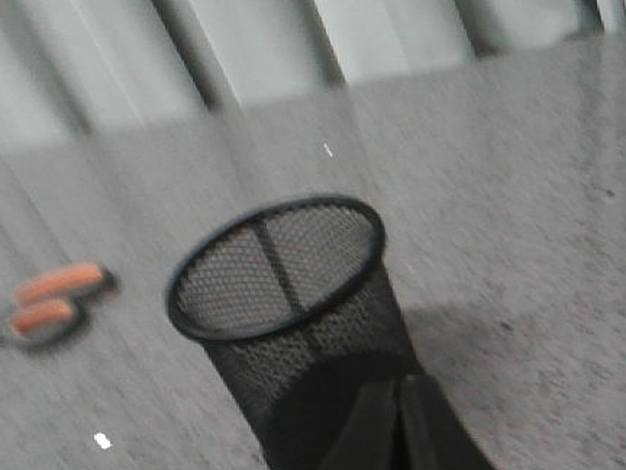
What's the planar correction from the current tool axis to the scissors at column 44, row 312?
23.1 cm left, then 13.8 cm down

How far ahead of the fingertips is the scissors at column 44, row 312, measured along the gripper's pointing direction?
32.7 cm

